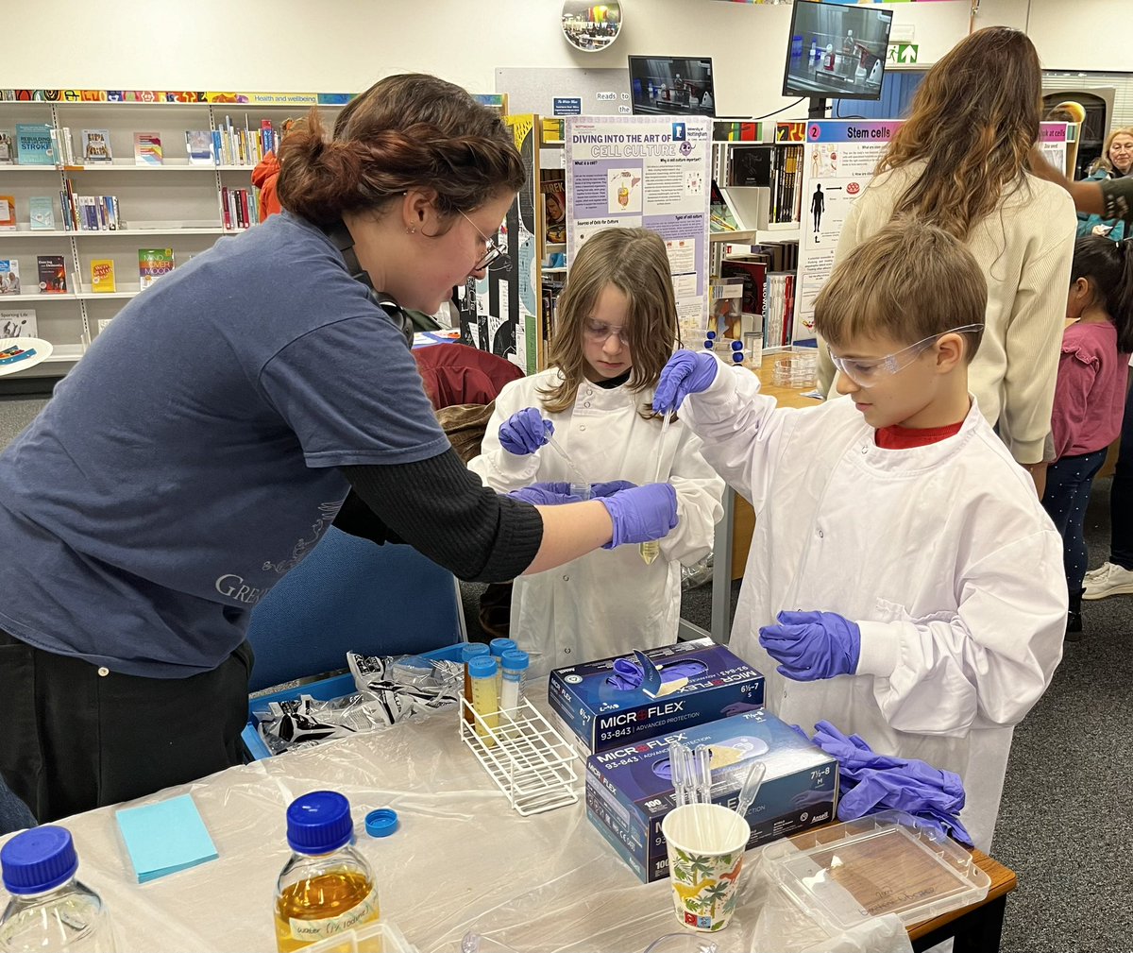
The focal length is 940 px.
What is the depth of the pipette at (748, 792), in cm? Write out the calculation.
Edge pixels: (761, 762), (738, 814)
Actual size: about 6.0 cm
Size in pixels = sqrt((761 - 738)^2 + (814 - 762)^2) = 57 px
Distance = focal length * actual size / size in pixels = 940 * 6.0 / 57 = 98.9 cm
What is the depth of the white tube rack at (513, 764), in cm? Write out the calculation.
Edge pixels: (462, 698), (546, 812)
Actual size: about 18.5 cm
Size in pixels = sqrt((546 - 462)^2 + (812 - 698)^2) = 142 px
Distance = focal length * actual size / size in pixels = 940 * 18.5 / 142 = 122.5 cm
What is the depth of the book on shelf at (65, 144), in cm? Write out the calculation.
Edge pixels: (60, 127), (66, 166)
Actual size: about 28.6 cm
Size in pixels = sqrt((66 - 60)^2 + (166 - 127)^2) = 39 px
Distance = focal length * actual size / size in pixels = 940 * 28.6 / 39 = 689.3 cm
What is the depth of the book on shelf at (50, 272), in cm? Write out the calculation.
Edge pixels: (52, 255), (52, 294)
Actual size: about 29.3 cm
Size in pixels = 294 - 255 = 39 px
Distance = focal length * actual size / size in pixels = 940 * 29.3 / 39 = 706.2 cm
